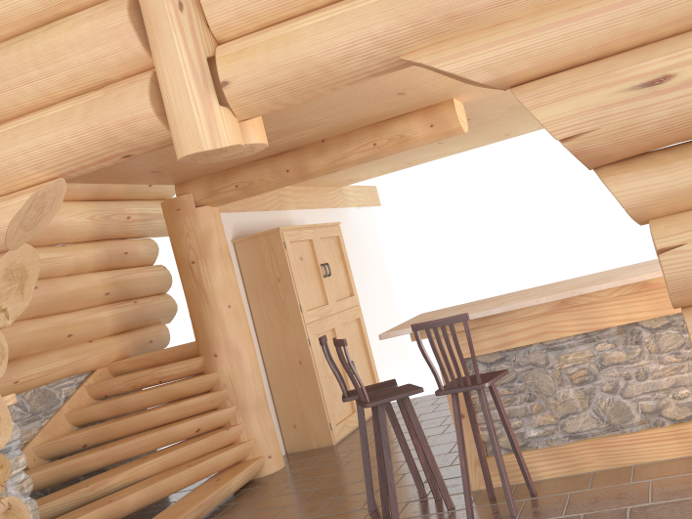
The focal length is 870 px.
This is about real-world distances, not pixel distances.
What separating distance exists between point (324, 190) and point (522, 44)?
8320mm

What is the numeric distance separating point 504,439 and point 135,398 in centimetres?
396

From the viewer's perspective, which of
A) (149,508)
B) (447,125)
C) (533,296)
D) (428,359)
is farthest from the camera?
(149,508)

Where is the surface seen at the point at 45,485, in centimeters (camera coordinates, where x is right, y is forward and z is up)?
(-257, 757, -193)

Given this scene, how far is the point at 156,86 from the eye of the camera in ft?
16.6

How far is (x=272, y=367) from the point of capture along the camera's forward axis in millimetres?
9496

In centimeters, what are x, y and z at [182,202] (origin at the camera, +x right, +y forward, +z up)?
(-163, 871, 57)

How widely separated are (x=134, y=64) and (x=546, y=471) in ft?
12.6

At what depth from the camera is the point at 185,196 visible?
8708mm

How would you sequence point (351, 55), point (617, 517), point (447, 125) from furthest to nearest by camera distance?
1. point (447, 125)
2. point (617, 517)
3. point (351, 55)

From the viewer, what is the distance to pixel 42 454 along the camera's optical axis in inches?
314

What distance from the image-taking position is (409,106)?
7595 mm

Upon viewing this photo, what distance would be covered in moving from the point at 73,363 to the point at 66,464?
4.02 feet

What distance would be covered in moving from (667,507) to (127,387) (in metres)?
5.61

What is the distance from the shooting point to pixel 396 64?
4.63 meters

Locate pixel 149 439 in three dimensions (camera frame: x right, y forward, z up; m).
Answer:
(-1.81, 8.11, -1.66)

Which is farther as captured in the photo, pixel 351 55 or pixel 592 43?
pixel 351 55

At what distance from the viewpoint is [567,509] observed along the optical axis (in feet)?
17.4

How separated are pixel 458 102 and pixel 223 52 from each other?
3.57m

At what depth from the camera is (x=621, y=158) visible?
14.0 feet

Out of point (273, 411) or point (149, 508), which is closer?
point (149, 508)

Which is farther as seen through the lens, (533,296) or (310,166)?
(310,166)

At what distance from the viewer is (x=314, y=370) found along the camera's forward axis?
30.6ft
